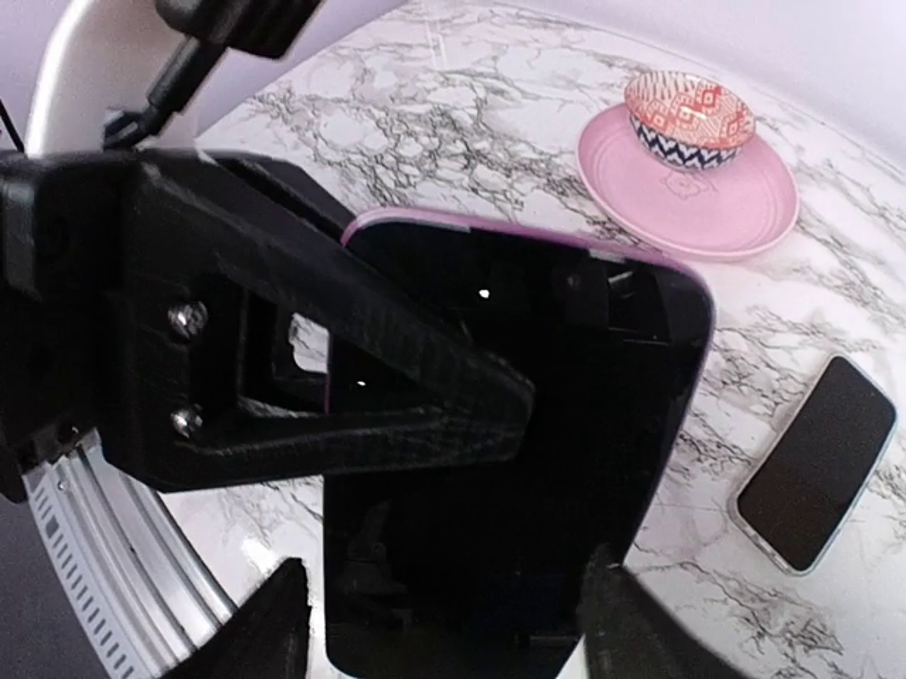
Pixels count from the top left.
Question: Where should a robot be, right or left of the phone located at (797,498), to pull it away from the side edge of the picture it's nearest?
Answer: left

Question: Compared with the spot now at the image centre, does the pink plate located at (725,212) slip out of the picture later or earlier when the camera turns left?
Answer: earlier

